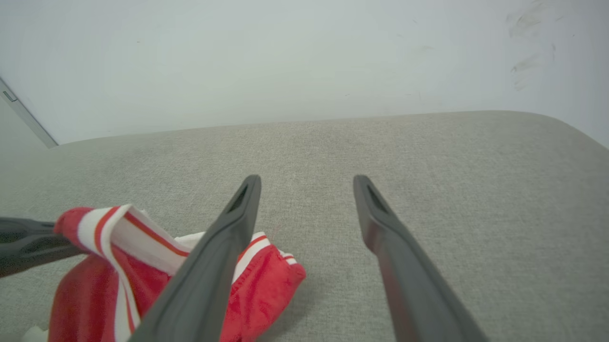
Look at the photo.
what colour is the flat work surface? grey
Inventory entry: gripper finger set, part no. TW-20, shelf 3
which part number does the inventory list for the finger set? TW-20
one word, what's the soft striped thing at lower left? cloth
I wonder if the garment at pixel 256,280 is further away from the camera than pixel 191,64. No.
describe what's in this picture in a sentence A dark gripper at the left edge holds a red fabric item with white stripes over a grey surface, with two dark fingers in the foreground and a pale wall behind.
